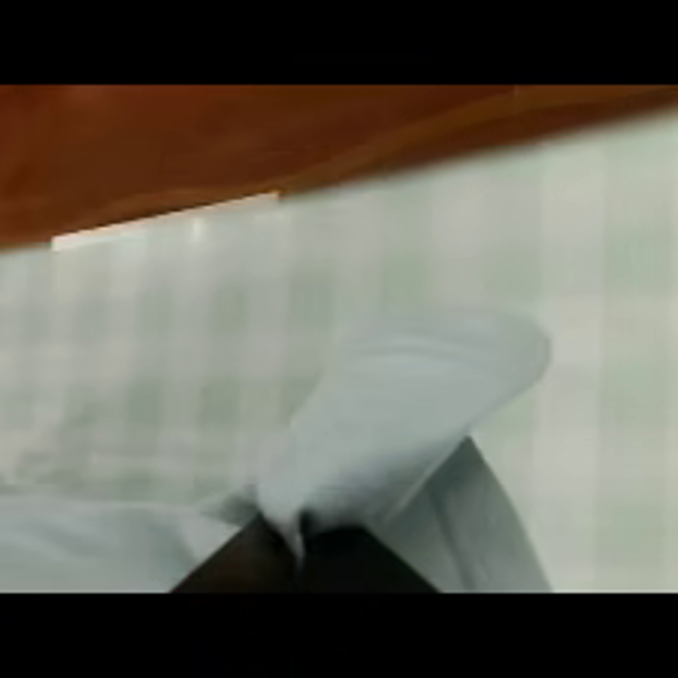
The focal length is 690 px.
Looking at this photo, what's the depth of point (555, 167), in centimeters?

about 47.4 centimeters

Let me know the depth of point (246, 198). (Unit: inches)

about 23.2 inches

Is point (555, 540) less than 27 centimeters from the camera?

no

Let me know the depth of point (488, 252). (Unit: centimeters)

about 48.1 centimeters

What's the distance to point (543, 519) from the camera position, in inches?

about 17.8 inches

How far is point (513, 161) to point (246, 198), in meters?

about 0.219 meters

